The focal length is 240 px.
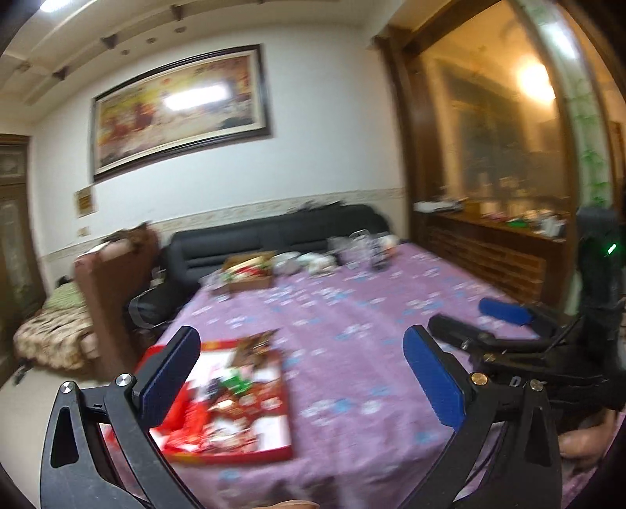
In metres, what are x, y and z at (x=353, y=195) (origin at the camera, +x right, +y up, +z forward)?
(0.471, 0.549, 2.096)

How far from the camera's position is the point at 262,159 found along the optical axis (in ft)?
6.33

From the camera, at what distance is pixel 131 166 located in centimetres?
174.9

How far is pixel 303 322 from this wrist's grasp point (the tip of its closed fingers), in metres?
0.45

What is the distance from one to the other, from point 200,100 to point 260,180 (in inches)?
38.31

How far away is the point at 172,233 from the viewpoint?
1968 mm

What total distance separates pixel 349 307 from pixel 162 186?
6.617 ft

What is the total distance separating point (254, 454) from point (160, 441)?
14.0 cm

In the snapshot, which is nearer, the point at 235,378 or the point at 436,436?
the point at 436,436

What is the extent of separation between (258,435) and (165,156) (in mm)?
2237

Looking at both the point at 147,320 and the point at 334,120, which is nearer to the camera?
the point at 147,320

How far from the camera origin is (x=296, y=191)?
204.1cm

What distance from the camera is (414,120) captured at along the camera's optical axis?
5.020 feet

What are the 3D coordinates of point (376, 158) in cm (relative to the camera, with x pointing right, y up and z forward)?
(69.7, 90.7, 202.9)

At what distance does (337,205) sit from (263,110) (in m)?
1.07

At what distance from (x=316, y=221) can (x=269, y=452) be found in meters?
1.77

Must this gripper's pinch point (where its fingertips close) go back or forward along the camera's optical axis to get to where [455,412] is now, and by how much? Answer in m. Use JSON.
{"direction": "back", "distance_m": 0.076}

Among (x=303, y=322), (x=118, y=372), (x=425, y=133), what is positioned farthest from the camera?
(x=425, y=133)

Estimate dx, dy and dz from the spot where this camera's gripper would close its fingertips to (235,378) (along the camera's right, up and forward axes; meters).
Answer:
(-0.098, -0.148, 0.190)

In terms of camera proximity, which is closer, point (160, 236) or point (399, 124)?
point (399, 124)

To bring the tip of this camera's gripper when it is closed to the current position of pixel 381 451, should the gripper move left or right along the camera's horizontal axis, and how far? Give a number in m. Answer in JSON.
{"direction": "right", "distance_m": 0.098}

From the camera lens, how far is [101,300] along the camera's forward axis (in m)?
1.05

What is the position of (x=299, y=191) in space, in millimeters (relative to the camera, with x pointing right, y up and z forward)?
(-15, 568, 2042)

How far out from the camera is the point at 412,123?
1584 millimetres

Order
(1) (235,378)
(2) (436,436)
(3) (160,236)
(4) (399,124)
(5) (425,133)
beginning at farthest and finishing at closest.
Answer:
(3) (160,236) → (4) (399,124) → (5) (425,133) → (1) (235,378) → (2) (436,436)

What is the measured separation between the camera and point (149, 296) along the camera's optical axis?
4.529ft

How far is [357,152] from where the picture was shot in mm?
2001
